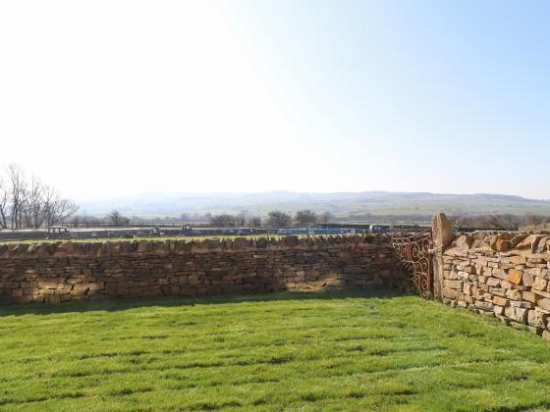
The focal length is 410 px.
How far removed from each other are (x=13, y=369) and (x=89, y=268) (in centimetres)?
540

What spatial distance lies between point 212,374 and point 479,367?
11.1 feet

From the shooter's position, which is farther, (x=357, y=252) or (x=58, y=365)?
(x=357, y=252)

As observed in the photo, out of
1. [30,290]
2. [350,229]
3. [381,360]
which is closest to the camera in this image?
[381,360]

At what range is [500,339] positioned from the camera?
6522mm

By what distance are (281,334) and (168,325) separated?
7.48 feet

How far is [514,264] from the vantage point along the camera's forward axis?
7601 mm

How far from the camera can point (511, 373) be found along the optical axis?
5.00 metres

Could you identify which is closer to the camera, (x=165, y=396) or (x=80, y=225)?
(x=165, y=396)

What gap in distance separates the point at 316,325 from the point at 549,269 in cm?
390

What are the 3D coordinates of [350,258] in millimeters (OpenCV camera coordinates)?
(2097, 1483, 11558)

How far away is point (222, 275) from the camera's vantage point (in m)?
11.0

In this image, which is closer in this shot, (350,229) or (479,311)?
(479,311)

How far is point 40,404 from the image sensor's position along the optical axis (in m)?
4.27

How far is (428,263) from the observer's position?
10275mm

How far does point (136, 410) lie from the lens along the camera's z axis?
4077mm

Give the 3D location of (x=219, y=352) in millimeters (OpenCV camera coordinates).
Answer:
(-800, 2125, 5899)

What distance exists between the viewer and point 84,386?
4.75 meters

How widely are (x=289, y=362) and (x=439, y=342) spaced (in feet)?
8.23

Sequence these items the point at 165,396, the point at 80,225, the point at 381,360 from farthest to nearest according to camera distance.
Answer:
the point at 80,225 → the point at 381,360 → the point at 165,396

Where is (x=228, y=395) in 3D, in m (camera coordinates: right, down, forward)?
(-0.50, 2.05, 4.39)

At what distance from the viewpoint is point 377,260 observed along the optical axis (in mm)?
11659

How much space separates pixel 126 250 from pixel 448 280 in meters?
8.01
